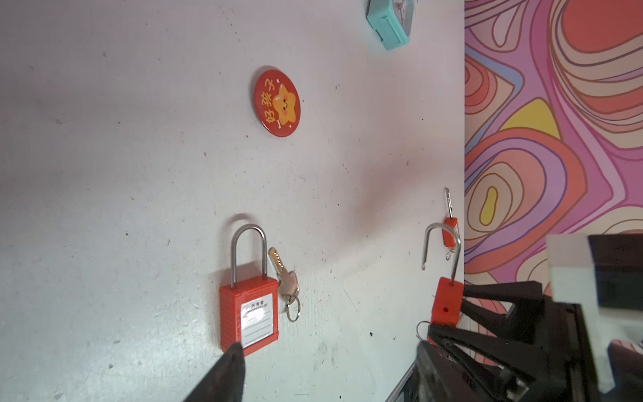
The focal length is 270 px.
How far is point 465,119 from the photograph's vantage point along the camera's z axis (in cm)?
69.6

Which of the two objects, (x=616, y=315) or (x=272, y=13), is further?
(x=272, y=13)

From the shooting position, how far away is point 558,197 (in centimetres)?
58.3

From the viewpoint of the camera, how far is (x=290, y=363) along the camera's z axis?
252mm

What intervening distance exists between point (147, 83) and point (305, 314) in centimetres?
21.4

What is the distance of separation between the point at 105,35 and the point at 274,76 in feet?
0.348

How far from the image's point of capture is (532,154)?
1.992 feet

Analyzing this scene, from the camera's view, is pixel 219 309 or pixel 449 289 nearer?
pixel 219 309

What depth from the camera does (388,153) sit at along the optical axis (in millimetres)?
374

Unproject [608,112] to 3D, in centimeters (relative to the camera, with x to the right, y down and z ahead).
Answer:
(56.7, -16.3, 51.7)

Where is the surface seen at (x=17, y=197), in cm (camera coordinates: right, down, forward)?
(-13.7, -0.1, 12.6)

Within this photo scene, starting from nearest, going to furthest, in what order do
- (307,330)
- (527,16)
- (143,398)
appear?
(143,398), (307,330), (527,16)

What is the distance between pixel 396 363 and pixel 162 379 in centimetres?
35.0

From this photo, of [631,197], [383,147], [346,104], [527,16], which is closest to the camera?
[346,104]

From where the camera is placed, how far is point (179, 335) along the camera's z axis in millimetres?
179

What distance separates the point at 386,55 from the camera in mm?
364

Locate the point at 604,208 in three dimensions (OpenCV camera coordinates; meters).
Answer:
(0.580, 0.014, 0.534)

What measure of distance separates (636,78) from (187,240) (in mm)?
780

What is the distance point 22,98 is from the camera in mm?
127

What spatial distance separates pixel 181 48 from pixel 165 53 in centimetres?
1.1

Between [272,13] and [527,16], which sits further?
[527,16]

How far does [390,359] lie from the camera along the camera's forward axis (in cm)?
39.9

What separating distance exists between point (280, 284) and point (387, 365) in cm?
25.8
